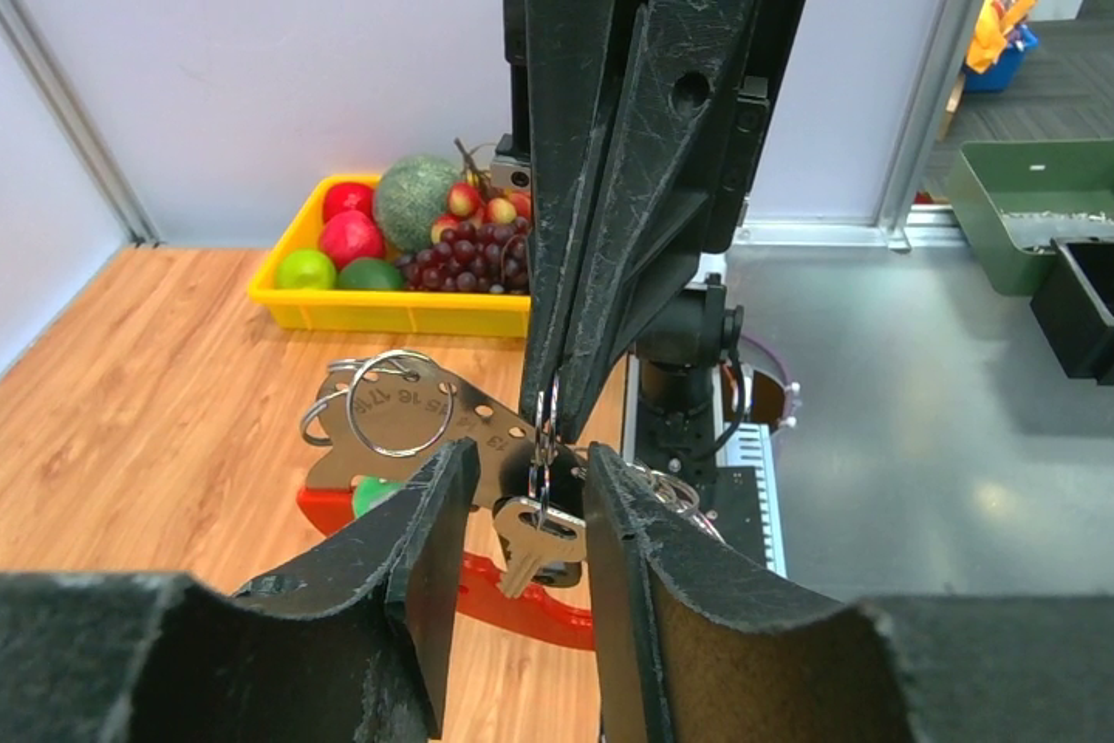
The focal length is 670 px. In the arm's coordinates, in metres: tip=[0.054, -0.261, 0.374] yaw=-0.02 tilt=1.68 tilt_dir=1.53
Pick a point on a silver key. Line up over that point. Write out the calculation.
Silver key: at (553, 542)
Spot straight below the gripper: (530, 488)
Offset right in the image ≈ 0.004 m
Offset up in the image ≈ -0.009 m
Image right, in the arm's axes = (cos(yaw), sin(yaw)) = (cos(-0.02), sin(-0.02)) = (1.000, -0.020)
Image up, in the arm's axes = (-sin(yaw), cos(yaw)) = (0.020, 1.000)
Move = offset right · image right + offset up · image up = 0.004 · (1.000, -0.020) + (-0.009) · (0.020, 1.000) = (0.004, -0.009) m
Target = tip + move = (0.054, -0.261) + (0.004, -0.009) = (0.058, -0.270) m
Length of the move = √(0.004² + (-0.009)²) = 0.010 m
Lined up before moving (within 0.02 m)? 0.010 < 0.02, so yes
